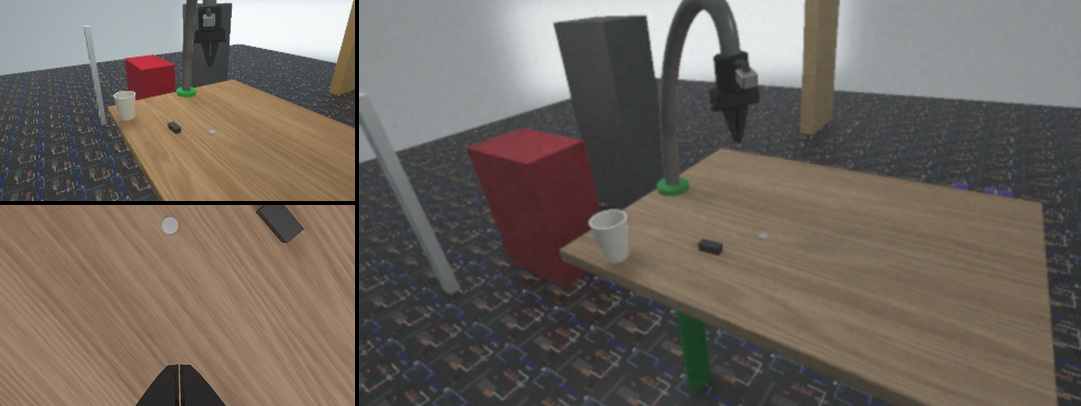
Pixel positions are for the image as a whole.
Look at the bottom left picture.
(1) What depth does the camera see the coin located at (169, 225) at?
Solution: Approx. 31.4 cm
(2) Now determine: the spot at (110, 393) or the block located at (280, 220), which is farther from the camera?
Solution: The spot at (110, 393)
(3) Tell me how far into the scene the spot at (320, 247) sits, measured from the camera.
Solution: Approx. 31.7 cm
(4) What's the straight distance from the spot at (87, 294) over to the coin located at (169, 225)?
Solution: Approx. 13.7 cm
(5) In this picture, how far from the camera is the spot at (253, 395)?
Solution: Approx. 37.0 cm
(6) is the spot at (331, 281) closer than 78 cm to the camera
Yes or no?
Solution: Yes
